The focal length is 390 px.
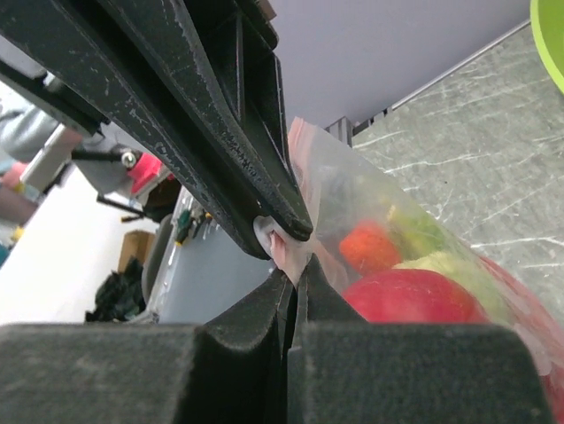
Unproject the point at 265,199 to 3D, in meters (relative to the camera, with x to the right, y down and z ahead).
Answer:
(-0.005, -0.004, 0.110)

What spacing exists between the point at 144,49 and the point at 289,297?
7.4 cm

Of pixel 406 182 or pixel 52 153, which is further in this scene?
pixel 52 153

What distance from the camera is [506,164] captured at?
42.9 centimetres

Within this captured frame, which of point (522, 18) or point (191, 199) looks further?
point (191, 199)

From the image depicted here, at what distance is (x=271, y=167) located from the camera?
11.8 centimetres

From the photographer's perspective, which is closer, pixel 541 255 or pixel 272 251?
pixel 272 251

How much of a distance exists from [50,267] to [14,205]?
56.4cm

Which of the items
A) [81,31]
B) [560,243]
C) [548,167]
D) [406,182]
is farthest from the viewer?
[406,182]

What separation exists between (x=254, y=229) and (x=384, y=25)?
60.9 centimetres

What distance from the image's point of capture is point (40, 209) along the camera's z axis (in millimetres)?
2674

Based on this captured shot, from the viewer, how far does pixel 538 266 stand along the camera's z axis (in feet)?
1.13

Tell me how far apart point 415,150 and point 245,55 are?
18.15 inches

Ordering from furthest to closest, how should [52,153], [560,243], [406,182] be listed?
[52,153] → [406,182] → [560,243]

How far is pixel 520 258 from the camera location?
14.20 inches

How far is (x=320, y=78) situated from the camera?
693mm

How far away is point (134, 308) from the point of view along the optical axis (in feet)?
7.45

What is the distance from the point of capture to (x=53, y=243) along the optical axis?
2597 mm

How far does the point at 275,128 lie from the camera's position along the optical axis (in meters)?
0.14

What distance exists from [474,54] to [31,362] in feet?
2.34

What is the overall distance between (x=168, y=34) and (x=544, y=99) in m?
0.49

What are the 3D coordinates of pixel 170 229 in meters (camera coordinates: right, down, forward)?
(-0.313, 0.049, 1.117)

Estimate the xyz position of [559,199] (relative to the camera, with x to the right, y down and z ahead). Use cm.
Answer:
(28.1, -1.3, 36.4)
